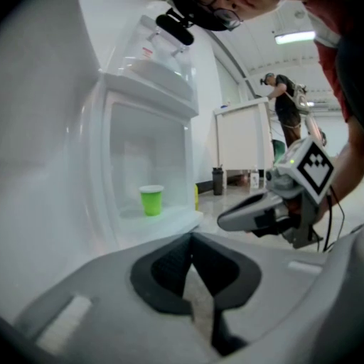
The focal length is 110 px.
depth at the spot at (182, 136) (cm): 33.0
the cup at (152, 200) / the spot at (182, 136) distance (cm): 21.8
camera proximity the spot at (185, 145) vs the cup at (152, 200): cup at (152, 200)
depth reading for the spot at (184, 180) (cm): 35.0
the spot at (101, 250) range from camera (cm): 13.6
